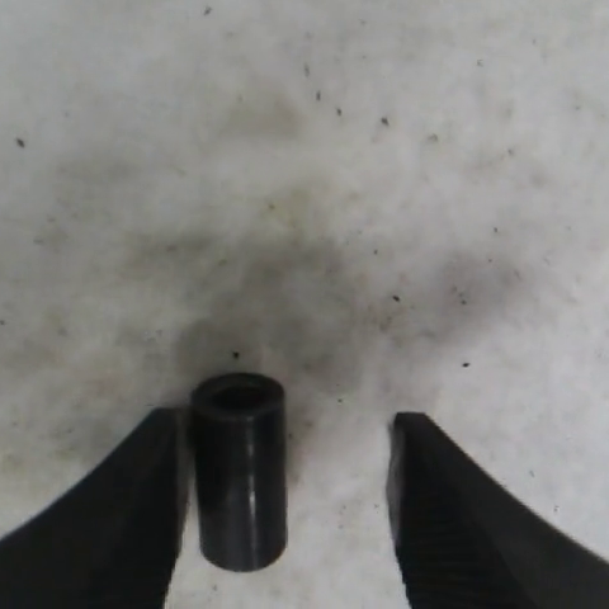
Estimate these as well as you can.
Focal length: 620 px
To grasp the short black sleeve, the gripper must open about 1.6 cm.
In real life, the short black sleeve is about 3.6 cm long.
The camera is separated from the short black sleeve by 11.2 cm.
